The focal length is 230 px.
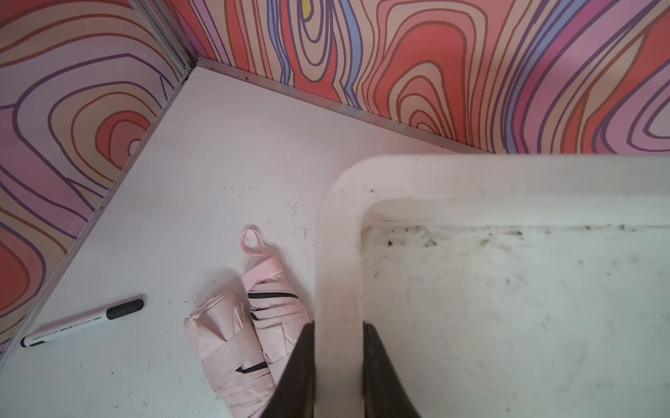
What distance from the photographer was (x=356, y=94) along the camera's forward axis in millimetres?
412

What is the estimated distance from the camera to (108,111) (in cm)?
38.5

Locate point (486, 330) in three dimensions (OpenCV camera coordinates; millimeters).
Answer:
(63, 49, 99)

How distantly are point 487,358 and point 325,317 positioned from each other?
7.3 centimetres

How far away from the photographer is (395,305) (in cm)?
10.1

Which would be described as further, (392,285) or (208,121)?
(208,121)

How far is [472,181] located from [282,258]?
302 mm

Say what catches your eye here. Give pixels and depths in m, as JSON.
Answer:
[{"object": "table", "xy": [217, 162], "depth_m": 0.388}]

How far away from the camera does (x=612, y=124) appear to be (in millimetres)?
307

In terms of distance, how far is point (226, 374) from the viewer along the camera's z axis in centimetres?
26.8

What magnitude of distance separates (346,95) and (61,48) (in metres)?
0.400

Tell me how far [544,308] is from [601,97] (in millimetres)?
340

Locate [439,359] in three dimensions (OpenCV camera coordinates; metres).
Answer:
(0.042, 0.059, 0.096)

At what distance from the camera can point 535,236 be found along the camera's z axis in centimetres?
10.9

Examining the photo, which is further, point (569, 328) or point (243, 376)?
point (243, 376)

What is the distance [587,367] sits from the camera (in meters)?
0.095

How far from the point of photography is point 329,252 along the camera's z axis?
80 mm

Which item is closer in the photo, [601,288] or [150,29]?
[601,288]
